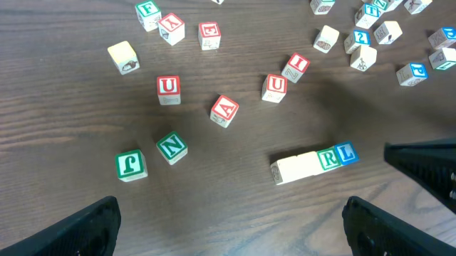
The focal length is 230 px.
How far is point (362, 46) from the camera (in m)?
0.407
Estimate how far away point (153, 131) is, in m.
0.321
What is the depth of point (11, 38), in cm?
33.6
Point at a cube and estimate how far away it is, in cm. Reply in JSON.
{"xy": [122, 53], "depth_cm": 32.4}
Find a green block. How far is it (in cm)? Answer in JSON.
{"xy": [172, 145], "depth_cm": 28.9}
